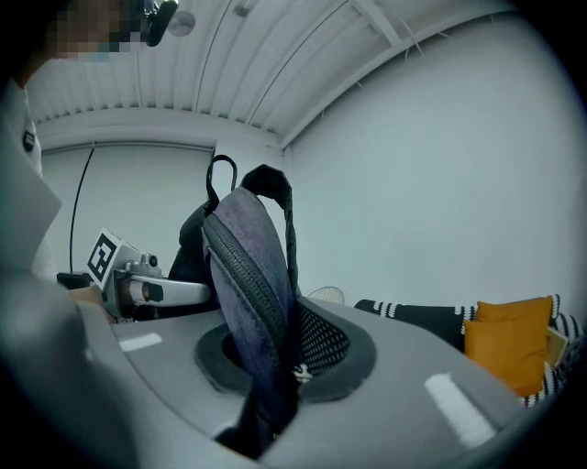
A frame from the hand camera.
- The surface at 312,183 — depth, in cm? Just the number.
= 170.3
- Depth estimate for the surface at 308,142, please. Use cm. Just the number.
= 175.8
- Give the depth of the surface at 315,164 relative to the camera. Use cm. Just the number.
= 165.7
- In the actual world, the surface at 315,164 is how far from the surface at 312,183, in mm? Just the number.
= 257
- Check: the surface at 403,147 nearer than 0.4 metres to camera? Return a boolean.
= false
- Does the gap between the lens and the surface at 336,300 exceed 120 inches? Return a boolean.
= false
